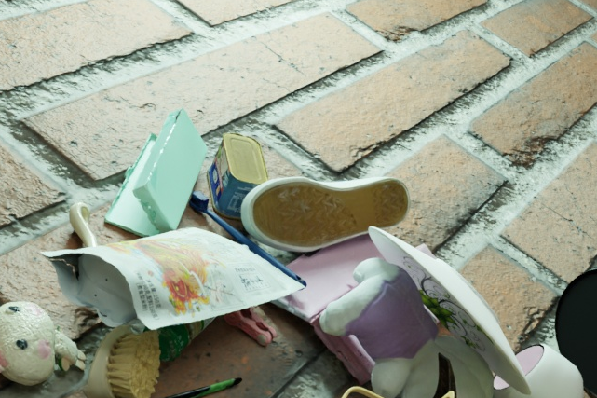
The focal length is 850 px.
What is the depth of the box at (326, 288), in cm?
98.2
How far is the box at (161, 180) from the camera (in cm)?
99.6
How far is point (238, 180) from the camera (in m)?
1.006
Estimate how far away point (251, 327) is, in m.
0.879
